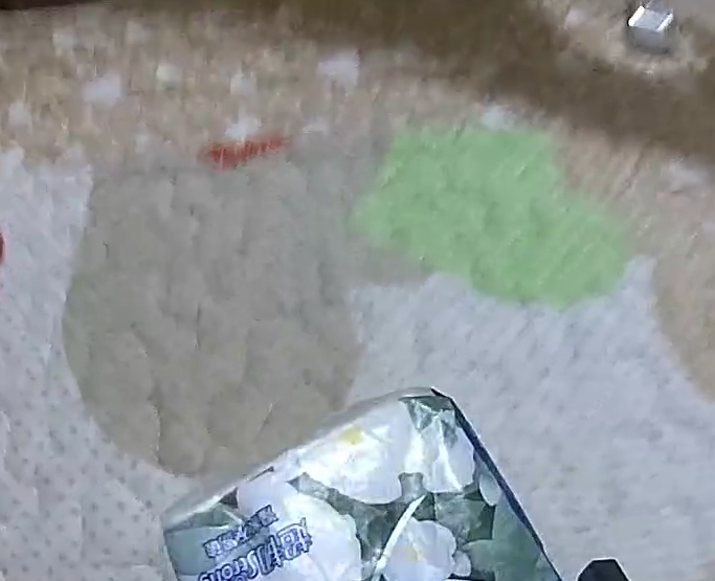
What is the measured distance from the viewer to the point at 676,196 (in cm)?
21.1

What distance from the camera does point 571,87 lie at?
24.4cm

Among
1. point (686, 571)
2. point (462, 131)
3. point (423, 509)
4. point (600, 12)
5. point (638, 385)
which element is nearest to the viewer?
point (423, 509)

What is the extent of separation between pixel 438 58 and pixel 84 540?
0.21 meters

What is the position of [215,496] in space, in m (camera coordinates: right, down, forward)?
(-0.022, 0.031, 0.094)

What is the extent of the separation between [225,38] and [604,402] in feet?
0.66

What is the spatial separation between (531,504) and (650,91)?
7.27 inches

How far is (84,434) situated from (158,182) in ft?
0.31

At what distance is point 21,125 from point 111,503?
0.549 feet

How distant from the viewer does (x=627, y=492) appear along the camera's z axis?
0.15 m

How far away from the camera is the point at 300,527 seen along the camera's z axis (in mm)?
92

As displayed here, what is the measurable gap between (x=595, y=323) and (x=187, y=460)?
0.12 metres

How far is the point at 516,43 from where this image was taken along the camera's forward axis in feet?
0.81

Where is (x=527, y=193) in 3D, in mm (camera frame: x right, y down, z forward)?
(57, -34, 212)

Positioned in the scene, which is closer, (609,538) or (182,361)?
(609,538)

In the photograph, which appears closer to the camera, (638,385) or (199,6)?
(638,385)

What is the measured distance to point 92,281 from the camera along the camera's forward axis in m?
0.19

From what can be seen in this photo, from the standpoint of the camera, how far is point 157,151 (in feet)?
0.74

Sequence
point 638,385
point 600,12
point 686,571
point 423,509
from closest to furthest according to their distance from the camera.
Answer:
point 423,509
point 686,571
point 638,385
point 600,12

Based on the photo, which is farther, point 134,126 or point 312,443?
point 134,126

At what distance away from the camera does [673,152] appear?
224 mm

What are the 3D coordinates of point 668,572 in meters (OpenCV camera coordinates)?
(0.080, 0.070, 0.140)

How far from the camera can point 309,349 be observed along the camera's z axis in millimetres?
177
